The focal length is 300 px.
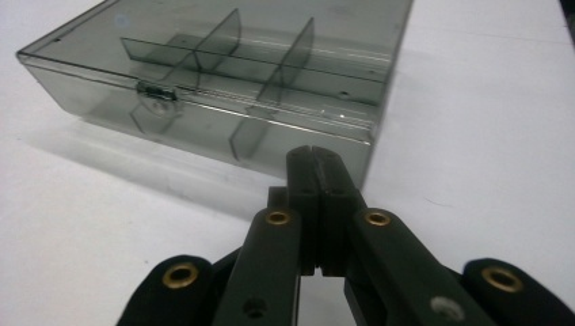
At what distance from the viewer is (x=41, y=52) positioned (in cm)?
16.8

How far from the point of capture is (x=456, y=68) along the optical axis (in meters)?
0.204

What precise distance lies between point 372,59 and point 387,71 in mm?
22

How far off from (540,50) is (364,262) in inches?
9.71

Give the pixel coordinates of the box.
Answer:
(224, 87)

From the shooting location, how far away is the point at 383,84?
19.2cm

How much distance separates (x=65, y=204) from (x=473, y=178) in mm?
208

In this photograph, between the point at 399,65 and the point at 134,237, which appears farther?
the point at 399,65

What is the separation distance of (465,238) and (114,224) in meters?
0.163

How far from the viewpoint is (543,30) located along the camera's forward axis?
23.0 cm

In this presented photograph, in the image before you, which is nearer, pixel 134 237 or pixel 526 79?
pixel 134 237

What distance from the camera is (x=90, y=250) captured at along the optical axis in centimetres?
13.4

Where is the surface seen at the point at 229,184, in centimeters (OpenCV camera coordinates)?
(-3.0, 1.1, 15.3)

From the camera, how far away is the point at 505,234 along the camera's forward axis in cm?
12.9

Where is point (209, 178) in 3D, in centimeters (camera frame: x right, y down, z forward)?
(-4.1, 0.8, 15.6)

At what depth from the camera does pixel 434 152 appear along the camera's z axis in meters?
0.159

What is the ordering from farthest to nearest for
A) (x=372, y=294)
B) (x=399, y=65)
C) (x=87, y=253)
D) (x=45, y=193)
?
(x=399, y=65), (x=45, y=193), (x=87, y=253), (x=372, y=294)

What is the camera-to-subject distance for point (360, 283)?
0.069 metres
